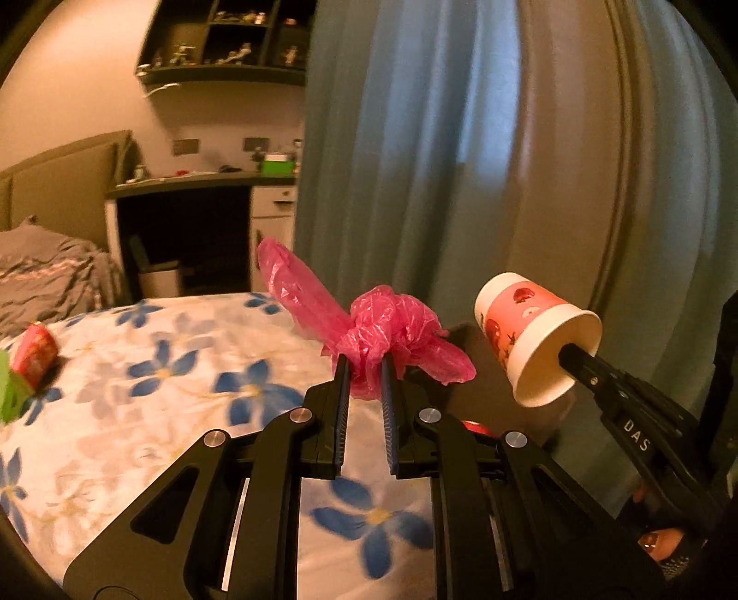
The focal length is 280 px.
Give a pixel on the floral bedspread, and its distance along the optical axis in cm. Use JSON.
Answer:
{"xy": [152, 393], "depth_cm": 22.6}

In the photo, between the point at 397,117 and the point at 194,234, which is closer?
the point at 397,117

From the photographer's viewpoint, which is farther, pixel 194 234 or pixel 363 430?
pixel 194 234

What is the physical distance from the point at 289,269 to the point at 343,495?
18.8 centimetres

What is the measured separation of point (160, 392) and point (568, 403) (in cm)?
51.9

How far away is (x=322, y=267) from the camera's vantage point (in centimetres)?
109.4

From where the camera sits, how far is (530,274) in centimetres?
45.0

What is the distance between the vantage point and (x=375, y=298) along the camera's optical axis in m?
0.139

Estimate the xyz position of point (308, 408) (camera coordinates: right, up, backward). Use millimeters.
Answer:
(-19, -37, -85)

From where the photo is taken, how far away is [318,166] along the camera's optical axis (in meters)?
1.036

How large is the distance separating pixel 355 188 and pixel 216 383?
71.7 centimetres

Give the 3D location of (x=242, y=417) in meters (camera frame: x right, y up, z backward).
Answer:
(-0.117, -0.117, -0.231)

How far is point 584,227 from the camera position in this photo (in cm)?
33.4

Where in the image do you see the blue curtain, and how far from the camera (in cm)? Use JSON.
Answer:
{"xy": [415, 139], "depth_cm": 59.8}

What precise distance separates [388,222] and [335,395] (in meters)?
0.685

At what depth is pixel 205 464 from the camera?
53mm

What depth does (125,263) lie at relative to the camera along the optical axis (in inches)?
37.79

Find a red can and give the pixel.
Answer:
(34, 353)

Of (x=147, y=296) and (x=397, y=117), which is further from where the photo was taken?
(x=147, y=296)

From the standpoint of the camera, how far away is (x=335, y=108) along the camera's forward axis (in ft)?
2.857
